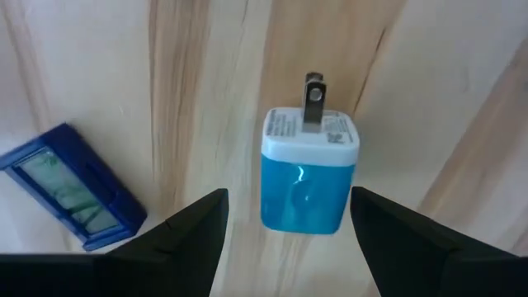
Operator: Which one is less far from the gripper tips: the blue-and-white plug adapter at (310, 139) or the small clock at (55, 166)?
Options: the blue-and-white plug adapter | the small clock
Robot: the blue-and-white plug adapter
